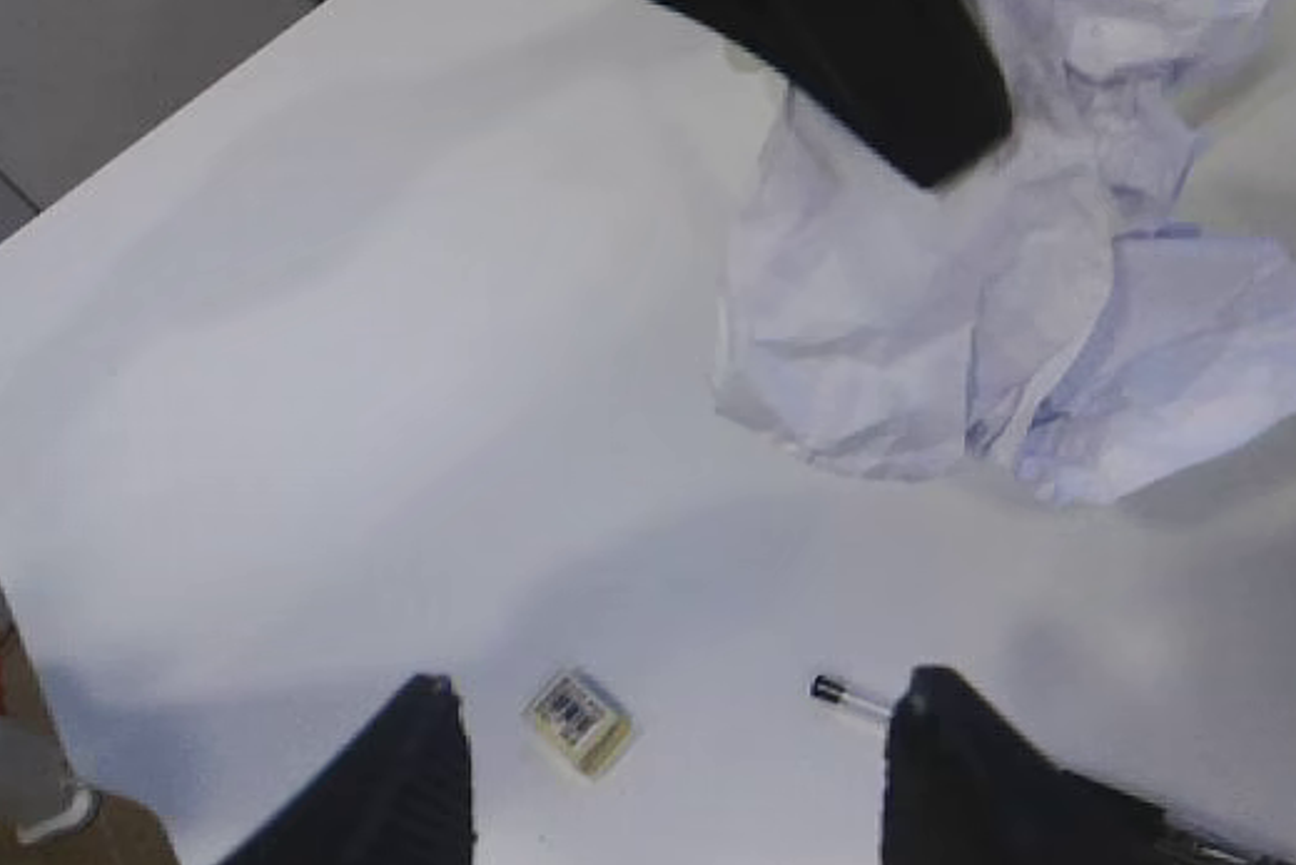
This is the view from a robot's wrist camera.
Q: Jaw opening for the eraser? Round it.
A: 4 cm
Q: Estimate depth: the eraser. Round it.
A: 43 cm
